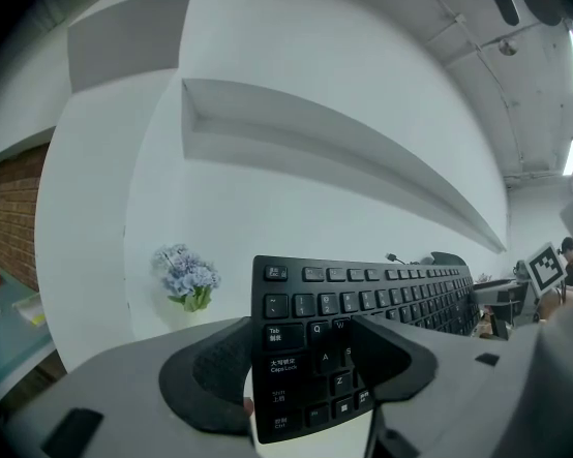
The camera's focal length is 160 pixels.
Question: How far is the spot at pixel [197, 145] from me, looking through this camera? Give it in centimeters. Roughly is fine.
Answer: about 41 cm

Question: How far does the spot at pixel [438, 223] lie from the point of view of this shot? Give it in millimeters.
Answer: about 701 mm

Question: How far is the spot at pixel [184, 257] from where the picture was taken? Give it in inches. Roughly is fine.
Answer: about 12 in

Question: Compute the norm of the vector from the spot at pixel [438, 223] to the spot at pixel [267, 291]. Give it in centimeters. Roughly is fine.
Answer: about 111 cm

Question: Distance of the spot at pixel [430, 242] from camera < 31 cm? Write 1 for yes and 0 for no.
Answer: 0

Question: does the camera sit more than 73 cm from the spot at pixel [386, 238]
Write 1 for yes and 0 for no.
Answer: 0

